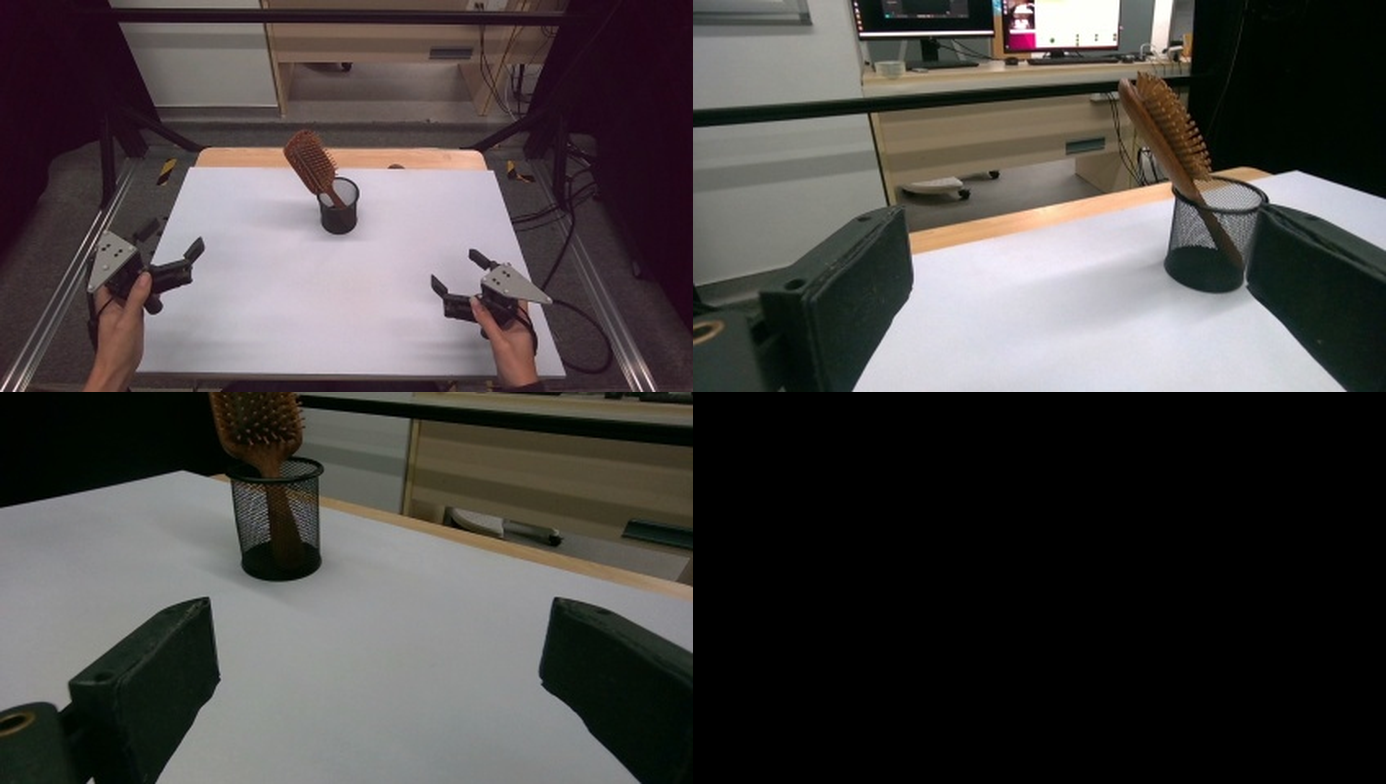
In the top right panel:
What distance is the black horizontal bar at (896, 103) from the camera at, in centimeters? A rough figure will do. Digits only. 103
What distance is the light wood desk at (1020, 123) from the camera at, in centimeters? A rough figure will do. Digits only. 154
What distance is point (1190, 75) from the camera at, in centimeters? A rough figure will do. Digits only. 139
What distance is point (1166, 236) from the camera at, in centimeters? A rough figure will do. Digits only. 47
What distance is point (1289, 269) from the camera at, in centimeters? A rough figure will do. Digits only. 8
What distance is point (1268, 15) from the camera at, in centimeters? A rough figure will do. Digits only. 135
